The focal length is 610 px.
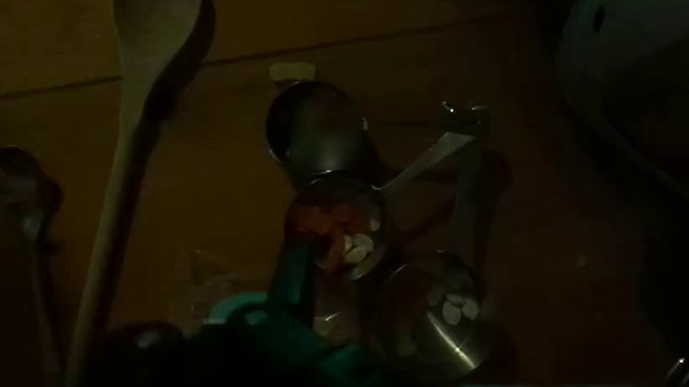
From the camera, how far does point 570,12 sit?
1.372ft

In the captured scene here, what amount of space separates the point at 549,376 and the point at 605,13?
26.1cm

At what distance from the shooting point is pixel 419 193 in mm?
430

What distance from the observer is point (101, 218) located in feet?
1.357

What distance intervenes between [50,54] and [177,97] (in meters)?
0.085

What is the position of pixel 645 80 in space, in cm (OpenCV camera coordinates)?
(16.9, -6.4, 33.7)

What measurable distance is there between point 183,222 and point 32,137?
0.368 ft

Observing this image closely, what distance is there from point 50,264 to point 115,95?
123mm

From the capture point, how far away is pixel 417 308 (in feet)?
1.409

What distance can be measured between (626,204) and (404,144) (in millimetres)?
170

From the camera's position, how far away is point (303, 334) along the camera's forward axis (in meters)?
0.113

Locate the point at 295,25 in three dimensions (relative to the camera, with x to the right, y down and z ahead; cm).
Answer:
(-3.3, -11.4, 41.5)

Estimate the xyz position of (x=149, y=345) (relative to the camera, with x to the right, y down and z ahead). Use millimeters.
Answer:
(-34, 26, 107)

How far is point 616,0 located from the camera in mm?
354

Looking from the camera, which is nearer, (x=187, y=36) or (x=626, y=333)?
(x=187, y=36)

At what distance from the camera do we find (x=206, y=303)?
0.423 metres

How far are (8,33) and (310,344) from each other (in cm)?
38.8

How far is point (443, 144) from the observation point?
39.8 centimetres

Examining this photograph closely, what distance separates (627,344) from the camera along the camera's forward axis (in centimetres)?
45.3

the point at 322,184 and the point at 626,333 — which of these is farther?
the point at 626,333
